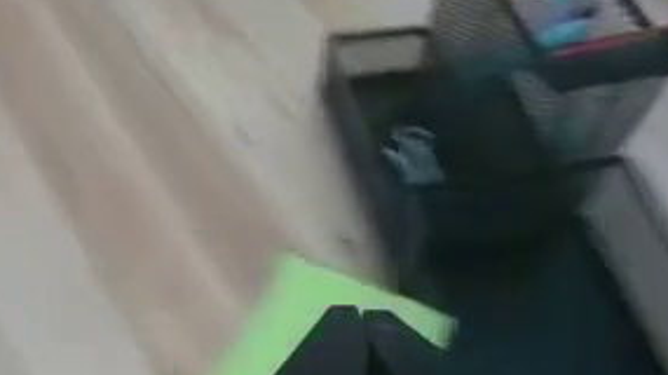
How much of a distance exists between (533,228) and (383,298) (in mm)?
80

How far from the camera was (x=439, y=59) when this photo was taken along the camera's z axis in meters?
0.38

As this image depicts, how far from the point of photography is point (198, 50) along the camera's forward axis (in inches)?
15.99

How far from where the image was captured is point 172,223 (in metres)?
0.34

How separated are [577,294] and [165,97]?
8.57 inches

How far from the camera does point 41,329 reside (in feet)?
0.98

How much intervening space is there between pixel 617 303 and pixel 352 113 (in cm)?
14.7

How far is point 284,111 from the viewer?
389 mm

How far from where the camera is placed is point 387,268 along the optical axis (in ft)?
1.12

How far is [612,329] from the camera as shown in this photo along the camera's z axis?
332mm

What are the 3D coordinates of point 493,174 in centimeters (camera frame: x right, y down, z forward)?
(7.0, -0.6, 34.1)

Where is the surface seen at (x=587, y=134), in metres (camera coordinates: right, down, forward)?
(0.106, -0.022, 0.328)

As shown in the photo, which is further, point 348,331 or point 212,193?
point 212,193

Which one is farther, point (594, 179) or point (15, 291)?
point (594, 179)

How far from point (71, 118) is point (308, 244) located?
0.13 meters

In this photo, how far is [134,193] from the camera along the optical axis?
1.132 feet

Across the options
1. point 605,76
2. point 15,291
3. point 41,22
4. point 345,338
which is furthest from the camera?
point 41,22

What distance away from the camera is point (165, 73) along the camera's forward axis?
0.39 m

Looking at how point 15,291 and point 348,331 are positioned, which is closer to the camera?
point 348,331

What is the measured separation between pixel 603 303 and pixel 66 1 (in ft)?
1.03

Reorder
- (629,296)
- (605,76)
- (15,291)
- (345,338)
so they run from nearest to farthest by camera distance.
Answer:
(345,338), (605,76), (15,291), (629,296)

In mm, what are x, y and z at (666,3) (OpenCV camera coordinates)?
(208, -115, 491)
